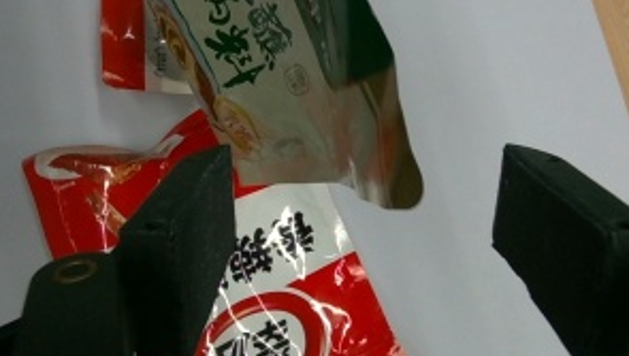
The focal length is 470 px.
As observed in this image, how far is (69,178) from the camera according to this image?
23.5 cm

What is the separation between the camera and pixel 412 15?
13.48 inches

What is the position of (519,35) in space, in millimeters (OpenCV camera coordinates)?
(171, -119, 373)

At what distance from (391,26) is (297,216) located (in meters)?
0.160

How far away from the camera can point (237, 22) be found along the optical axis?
0.149 meters

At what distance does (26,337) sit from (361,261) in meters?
0.252

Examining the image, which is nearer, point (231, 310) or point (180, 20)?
point (180, 20)

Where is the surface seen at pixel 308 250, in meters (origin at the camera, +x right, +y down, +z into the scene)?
(-0.003, 0.043, 0.282)

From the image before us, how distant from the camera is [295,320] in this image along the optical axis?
0.894ft

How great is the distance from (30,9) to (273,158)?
18.6cm

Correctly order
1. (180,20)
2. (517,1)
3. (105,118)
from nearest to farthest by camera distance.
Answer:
(180,20) → (105,118) → (517,1)

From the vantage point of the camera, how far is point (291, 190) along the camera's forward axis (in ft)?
0.907

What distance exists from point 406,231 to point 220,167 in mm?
235

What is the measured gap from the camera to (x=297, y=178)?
18.4 centimetres

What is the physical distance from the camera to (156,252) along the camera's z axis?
0.228ft

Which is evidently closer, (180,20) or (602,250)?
(602,250)

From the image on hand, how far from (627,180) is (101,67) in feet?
1.340

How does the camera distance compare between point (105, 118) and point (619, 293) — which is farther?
point (105, 118)

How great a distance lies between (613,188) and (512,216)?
0.353 metres

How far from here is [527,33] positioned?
37.7cm

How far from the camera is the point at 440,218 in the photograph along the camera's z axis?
321 mm

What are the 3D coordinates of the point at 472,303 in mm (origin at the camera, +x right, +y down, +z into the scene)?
(108, 85, 318)

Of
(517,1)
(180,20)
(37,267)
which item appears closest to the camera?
(180,20)
